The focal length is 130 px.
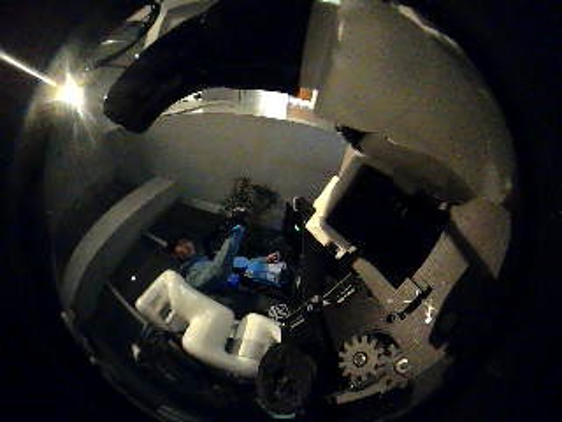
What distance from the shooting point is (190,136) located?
172.3 centimetres

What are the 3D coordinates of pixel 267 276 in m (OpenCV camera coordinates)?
(-0.085, 0.501, 0.884)

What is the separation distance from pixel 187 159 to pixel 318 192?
7.646ft

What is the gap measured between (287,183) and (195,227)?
1834 millimetres

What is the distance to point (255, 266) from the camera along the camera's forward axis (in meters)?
0.897

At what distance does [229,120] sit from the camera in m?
1.534

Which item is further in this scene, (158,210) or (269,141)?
(158,210)

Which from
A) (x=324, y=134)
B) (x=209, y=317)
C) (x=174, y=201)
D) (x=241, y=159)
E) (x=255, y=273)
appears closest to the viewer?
(x=209, y=317)

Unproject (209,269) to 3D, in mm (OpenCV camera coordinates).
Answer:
(-441, 395, 728)

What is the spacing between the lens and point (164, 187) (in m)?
2.107

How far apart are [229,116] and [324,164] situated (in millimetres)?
1453

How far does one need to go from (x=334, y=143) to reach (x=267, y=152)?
2.918 feet

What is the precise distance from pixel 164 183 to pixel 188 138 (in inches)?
47.63

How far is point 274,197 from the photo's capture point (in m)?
2.130

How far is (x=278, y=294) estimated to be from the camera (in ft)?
2.482

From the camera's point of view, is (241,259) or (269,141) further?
(269,141)

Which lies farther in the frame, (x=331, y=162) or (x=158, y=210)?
(x=158, y=210)

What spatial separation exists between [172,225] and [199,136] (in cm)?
169.9

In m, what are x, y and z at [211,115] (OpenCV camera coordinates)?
(-0.967, -1.314, 1.505)

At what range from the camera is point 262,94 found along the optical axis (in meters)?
3.282

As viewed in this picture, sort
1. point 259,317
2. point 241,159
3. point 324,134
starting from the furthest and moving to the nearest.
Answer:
1. point 241,159
2. point 324,134
3. point 259,317

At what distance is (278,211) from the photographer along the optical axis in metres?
2.293

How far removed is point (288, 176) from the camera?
1.893m
